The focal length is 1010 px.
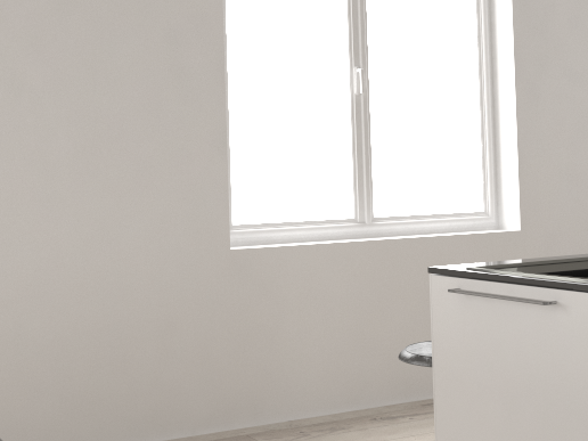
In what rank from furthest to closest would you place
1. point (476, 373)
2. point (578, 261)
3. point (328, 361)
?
point (328, 361) > point (578, 261) > point (476, 373)

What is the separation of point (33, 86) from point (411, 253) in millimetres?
2095

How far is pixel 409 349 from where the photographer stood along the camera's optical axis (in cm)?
333

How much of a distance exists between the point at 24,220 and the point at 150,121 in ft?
2.34

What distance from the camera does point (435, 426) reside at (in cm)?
286

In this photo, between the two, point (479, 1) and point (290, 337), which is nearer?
point (290, 337)

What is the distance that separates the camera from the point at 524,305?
2.50 metres

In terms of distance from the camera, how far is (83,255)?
4372mm

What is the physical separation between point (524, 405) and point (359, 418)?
238cm

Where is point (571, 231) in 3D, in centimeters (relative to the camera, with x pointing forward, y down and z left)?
(571, 6, -156)

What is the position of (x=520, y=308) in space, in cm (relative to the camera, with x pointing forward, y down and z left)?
(252, 21, -56)

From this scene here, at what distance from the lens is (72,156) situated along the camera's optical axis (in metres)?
4.34

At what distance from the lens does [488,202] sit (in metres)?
5.65

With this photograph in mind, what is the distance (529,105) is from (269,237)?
1684mm

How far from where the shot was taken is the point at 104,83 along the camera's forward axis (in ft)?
14.4

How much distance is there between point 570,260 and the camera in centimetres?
291

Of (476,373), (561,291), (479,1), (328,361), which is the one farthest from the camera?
(479,1)

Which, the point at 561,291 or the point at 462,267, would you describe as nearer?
the point at 561,291

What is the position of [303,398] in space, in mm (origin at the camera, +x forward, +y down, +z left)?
(4911, 850, -46)

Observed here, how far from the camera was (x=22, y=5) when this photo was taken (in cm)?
421

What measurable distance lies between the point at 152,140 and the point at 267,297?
93cm

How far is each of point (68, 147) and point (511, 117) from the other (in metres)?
2.50

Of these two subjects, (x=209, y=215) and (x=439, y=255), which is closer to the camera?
(x=209, y=215)
